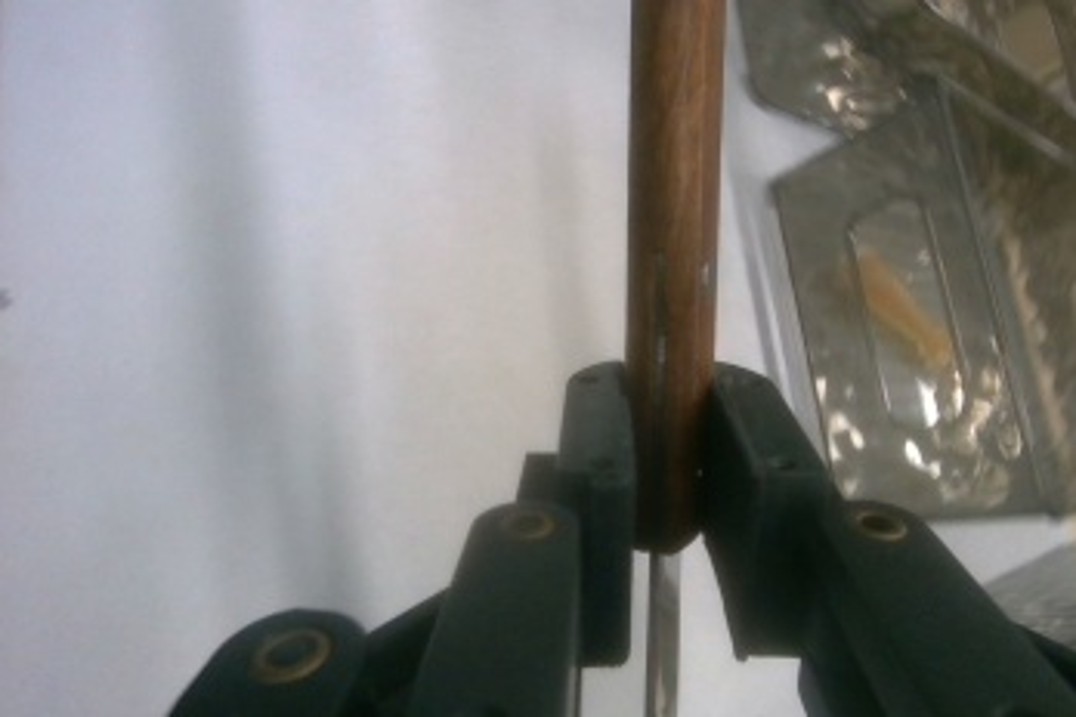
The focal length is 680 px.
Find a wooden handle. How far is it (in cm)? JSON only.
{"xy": [675, 100], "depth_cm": 8.3}
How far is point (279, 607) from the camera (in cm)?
13.9
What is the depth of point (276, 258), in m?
0.154
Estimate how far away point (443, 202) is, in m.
0.186
